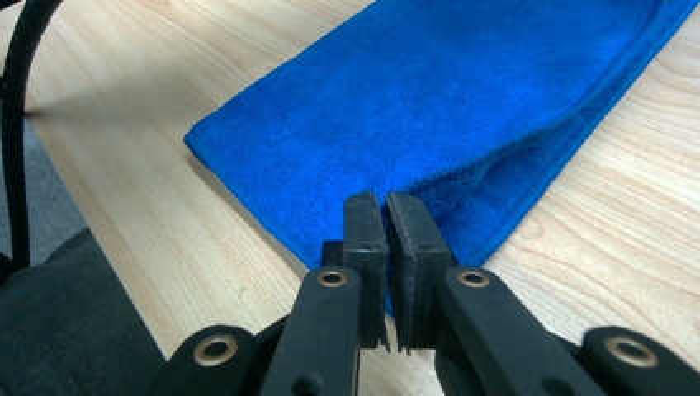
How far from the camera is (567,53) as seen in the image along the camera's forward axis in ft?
0.591

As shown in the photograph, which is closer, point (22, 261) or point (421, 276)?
point (421, 276)

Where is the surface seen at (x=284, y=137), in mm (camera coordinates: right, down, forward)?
(-32, -30, 178)

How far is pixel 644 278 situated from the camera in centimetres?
12.6

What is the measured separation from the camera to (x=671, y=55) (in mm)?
181

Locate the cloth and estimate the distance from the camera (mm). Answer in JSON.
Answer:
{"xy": [461, 99], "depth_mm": 175}

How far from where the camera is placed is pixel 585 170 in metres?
0.152

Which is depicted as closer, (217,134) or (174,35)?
(217,134)

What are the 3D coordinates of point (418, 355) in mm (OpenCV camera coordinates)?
(24, 54, 123)

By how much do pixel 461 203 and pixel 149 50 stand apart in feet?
0.795

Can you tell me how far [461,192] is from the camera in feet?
0.459

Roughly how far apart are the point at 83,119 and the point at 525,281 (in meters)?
0.258

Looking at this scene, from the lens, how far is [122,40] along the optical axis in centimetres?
26.5

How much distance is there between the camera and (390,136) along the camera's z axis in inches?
6.66

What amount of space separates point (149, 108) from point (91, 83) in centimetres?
6.1

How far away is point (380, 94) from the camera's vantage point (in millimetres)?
185

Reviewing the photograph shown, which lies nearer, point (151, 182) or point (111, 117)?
point (151, 182)

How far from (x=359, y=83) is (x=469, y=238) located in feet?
0.351
